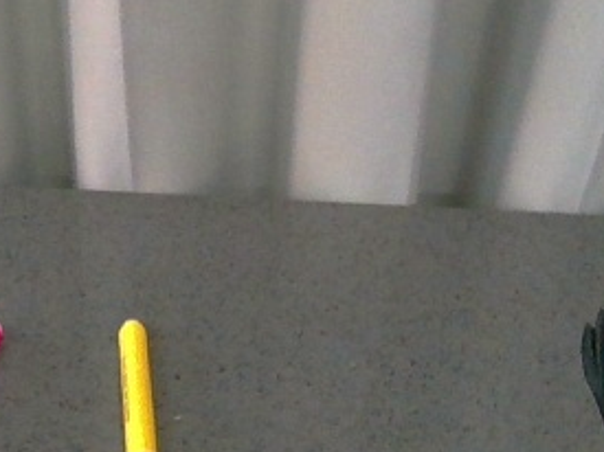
1. From where this photo was taken, how far away is the point at (x=427, y=25) (inches)? No need to be exact. Just the number.
23
2. From the camera, how far is the point at (x=424, y=249) (inches)? No need to be exact. Just the number.
24
3. From the camera's point of view, is the point at (x=455, y=174) or the point at (x=337, y=9) farther away?
point at (x=455, y=174)
4. Is the point at (x=14, y=270) set back farther from the camera than the point at (x=422, y=141)?
No.
5. For this image, determine the depth of the point at (x=58, y=117). I need it in inches. No need to be exact. Just the number.
25
6. How far are the point at (x=58, y=117) and the point at (x=455, y=174) from each other (inches)? No need to be exact. Just the number.
12
7. Could you tell me how far apart the point at (x=424, y=249) and the point at (x=422, y=141) really are (inches)? No need to be exact. Just the number.
3
